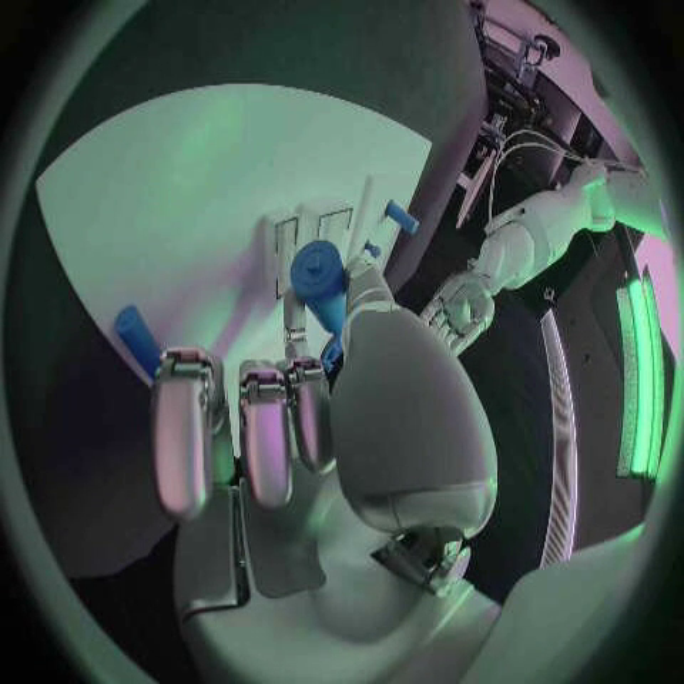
how far between the surface at (225, 321) and the surface at (384, 191)
A) 31.5 centimetres
B) 20.2 centimetres
B) 20.2 centimetres
how far between the surface at (309, 218) and the surface at (508, 362)
A) 95.3 centimetres
B) 54.7 centimetres
C) 166.2 centimetres
D) 289.6 centimetres
C) 166.2 centimetres
how far between the surface at (193, 281) and the surface at (200, 292)
0.9 centimetres.
So how far away from us is the surface at (384, 191) in this picture?
A) 19.9 centimetres
B) 10.2 centimetres
A) 19.9 centimetres
Give me the depth of the surface at (225, 321).
A) 20.4 centimetres
B) 8.8 centimetres
C) 31.1 centimetres
D) 13.4 centimetres
D) 13.4 centimetres
